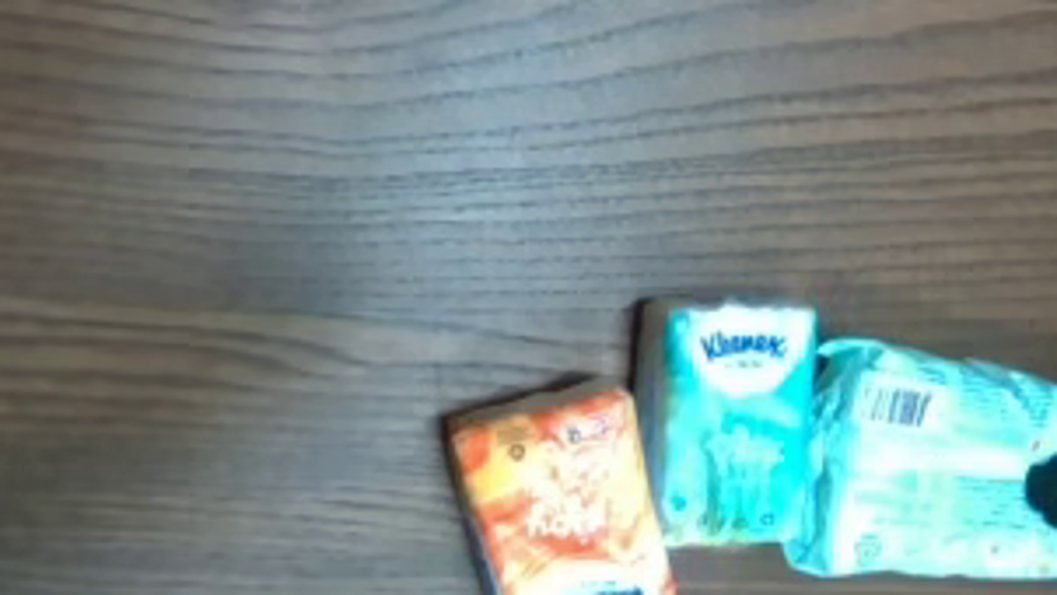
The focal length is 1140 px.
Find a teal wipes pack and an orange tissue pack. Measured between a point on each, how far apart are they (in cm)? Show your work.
Teal wipes pack: at (722, 383), depth: about 33.7 cm
Orange tissue pack: at (551, 477), depth: about 32.7 cm
Gap across the image: about 5.8 cm
Depth gap = 33.7 - 32.7 = 1.0 cm
Distance = sqrt(gap across the image^2 + depth gap^2) = sqrt(5.8^2 + 1.0^2) = 5.9 cm
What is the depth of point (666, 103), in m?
0.350
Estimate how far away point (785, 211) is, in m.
0.366
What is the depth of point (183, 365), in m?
0.325
